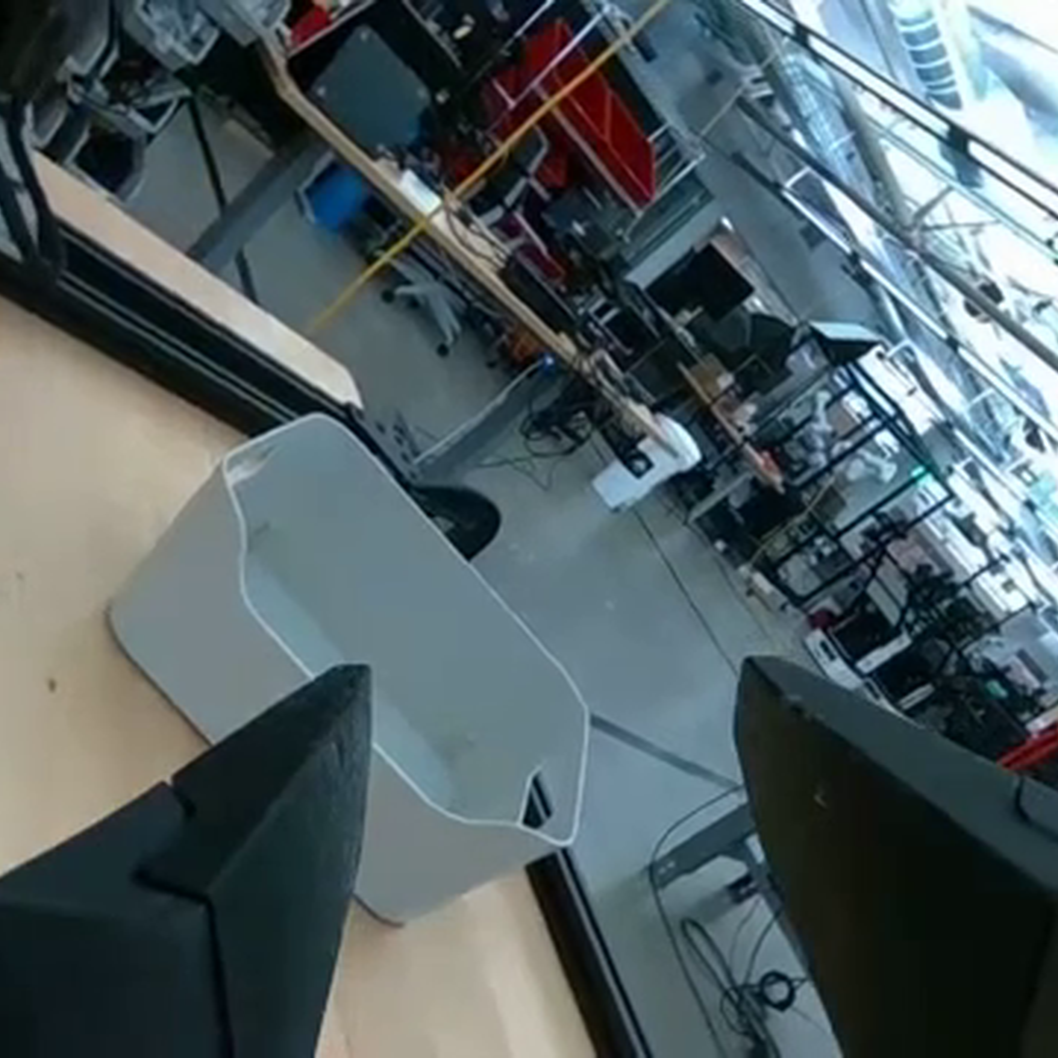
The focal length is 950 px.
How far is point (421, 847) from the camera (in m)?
0.356
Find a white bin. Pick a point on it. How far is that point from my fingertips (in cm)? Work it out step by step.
Where the fingertips would meet: pixel (553, 696), depth ~ 10.9 cm
White bin: pixel (301, 574), depth ~ 47.1 cm
Ahead = object depth - fingertip depth = 47.1 - 10.9 = 36.2 cm
Right of the fingertips ~ -9.0 cm
Down from the fingertips ~ 0.1 cm
Distance = sqrt(ahead**2 + right**2 + down**2) = sqrt(36.2**2 + (-9.0)**2 + 0.1**2) = 37.3 cm
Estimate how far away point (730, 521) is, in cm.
455.3
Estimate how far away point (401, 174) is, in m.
2.195
